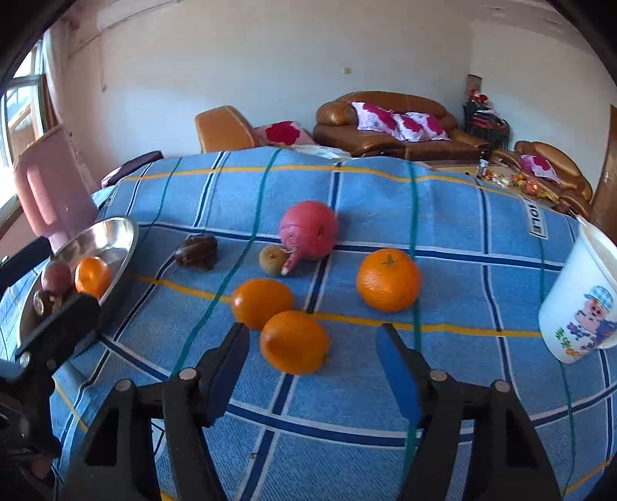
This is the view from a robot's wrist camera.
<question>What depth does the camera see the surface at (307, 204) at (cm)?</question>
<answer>19.1 cm</answer>
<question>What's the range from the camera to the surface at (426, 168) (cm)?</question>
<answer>22.0 cm</answer>
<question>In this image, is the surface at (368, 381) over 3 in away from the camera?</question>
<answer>yes</answer>
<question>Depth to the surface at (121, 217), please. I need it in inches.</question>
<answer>9.2 in</answer>
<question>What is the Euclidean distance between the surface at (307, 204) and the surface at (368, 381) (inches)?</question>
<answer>5.5 in</answer>
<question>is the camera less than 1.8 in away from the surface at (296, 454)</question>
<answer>no</answer>
